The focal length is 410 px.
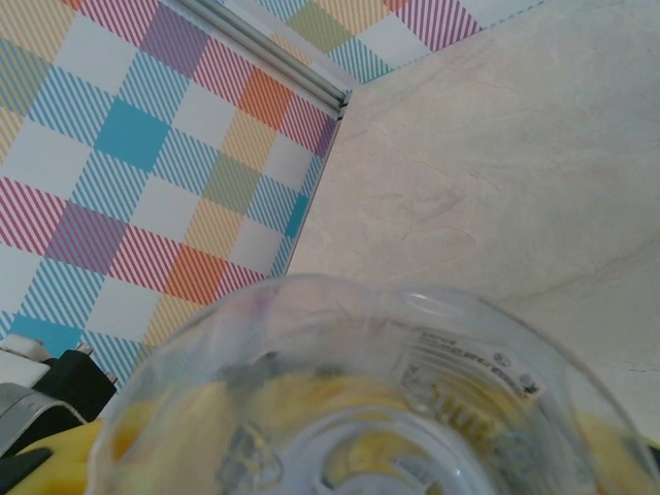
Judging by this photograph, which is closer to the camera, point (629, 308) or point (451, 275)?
point (629, 308)

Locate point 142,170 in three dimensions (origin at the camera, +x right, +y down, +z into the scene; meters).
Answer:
(-0.291, -0.125, 0.643)

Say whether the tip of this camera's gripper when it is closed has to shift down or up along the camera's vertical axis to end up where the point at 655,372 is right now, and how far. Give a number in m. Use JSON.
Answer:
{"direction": "down", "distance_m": 0.044}

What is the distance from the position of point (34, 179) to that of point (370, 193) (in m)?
0.475

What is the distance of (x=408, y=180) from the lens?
0.520 metres

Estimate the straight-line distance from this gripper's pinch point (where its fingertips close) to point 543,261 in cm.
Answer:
30.8

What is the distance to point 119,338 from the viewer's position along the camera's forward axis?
63.6cm

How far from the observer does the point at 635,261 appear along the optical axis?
0.937ft

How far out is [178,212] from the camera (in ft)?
2.218

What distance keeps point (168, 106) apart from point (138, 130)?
6.4 centimetres

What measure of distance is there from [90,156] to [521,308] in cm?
60.9

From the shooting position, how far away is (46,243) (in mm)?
577

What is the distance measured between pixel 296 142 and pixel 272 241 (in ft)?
0.654

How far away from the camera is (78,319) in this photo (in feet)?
1.981

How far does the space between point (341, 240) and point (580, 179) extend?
0.321m

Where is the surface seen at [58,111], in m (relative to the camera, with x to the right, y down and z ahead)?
(-0.384, -0.197, 0.577)

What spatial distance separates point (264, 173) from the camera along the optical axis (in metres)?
0.757

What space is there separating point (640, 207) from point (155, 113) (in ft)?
2.114

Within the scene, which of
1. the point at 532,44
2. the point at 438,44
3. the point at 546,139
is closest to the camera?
the point at 546,139

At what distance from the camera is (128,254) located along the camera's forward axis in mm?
637

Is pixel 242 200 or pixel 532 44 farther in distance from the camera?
pixel 242 200

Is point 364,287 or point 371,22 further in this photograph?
point 371,22

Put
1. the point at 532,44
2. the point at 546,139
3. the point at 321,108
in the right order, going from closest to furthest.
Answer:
the point at 546,139, the point at 532,44, the point at 321,108

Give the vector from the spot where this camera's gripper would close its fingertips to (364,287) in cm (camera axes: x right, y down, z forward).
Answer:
(4.8, 1.3, 42.1)

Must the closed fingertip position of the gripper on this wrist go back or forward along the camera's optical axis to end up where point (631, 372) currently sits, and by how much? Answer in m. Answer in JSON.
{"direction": "forward", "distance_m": 0.172}

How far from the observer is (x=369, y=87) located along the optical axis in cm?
69.6

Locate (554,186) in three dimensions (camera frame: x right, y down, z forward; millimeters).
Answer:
(203, -56, 357)
